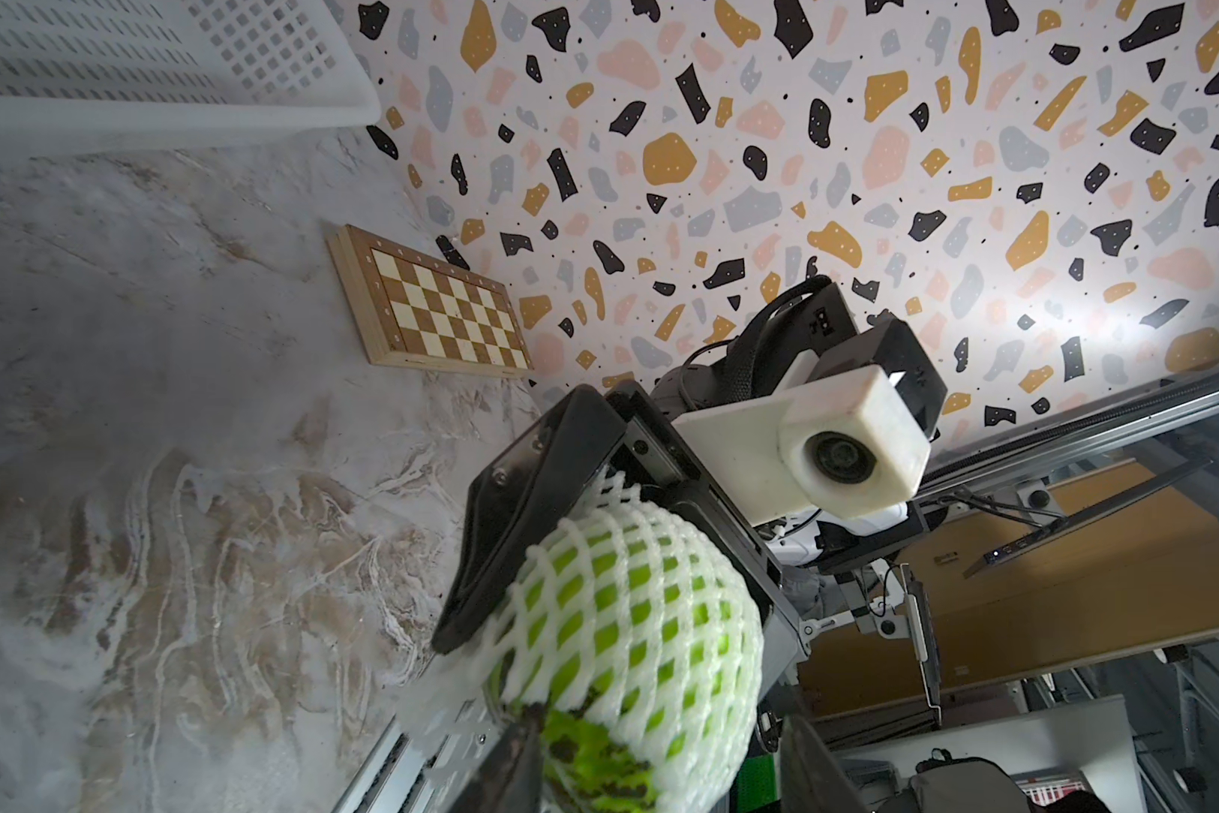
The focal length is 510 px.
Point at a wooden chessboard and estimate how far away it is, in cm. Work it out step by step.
Location: (433, 314)
Edge pixels: (343, 286), (529, 359)
Apparent span = √((529 − 343)² + (359 − 286)²) = 200 px
Actual span ≈ 22.9 cm
Distance from the camera = focal length × actual span / apparent span = 510 × 22.9 / 200 = 58.4 cm
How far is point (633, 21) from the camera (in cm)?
56.9
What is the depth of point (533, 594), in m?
0.120
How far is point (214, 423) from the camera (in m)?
0.337
